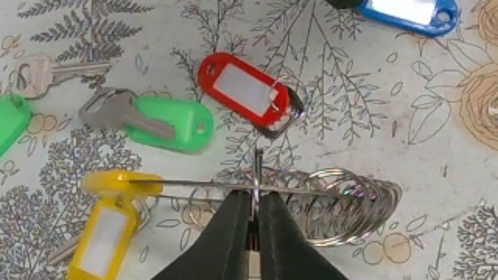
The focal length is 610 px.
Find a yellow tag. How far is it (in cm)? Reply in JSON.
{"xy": [112, 223], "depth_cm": 27.1}
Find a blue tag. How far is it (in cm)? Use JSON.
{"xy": [424, 10], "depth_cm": 27.7}
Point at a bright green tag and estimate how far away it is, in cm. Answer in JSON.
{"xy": [5, 122], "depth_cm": 29.9}
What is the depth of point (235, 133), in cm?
28.0
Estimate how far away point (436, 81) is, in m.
0.270
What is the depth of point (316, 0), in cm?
29.3
